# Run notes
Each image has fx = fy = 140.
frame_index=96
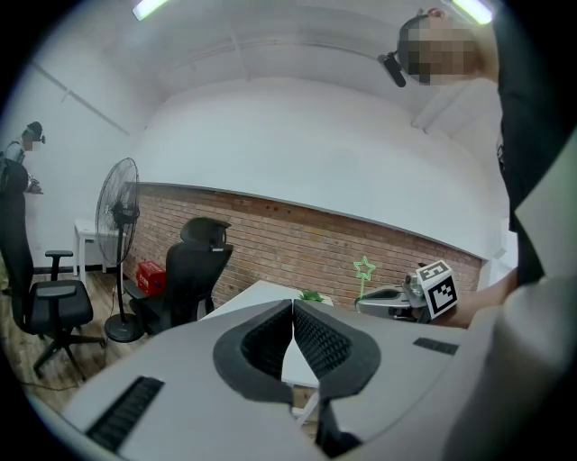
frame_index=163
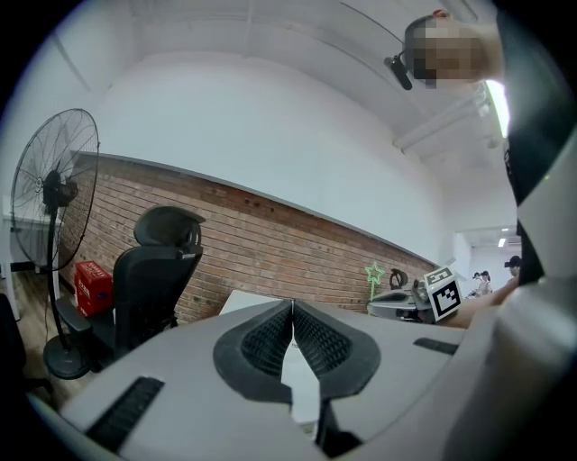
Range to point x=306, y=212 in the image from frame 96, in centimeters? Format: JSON {"answer_cm": 114.6}
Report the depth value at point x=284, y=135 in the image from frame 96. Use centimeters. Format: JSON {"answer_cm": 108.4}
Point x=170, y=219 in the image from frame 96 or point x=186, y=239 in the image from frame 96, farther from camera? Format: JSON {"answer": "point x=170, y=219 in the image from frame 96"}
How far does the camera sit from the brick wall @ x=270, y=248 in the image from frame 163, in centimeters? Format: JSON {"answer_cm": 96.7}
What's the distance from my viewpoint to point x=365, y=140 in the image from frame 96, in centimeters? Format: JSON {"answer_cm": 105.3}
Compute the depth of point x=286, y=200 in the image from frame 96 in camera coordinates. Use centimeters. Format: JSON {"answer_cm": 103.7}
